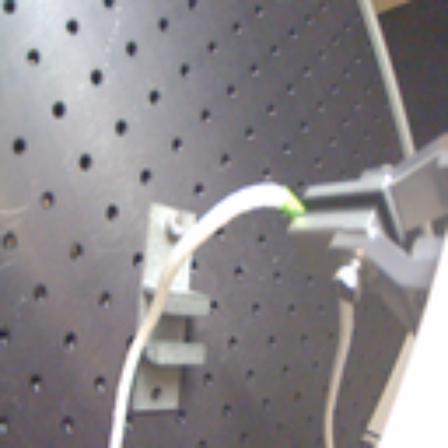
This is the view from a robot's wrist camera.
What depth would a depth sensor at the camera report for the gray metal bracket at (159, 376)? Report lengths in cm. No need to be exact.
20
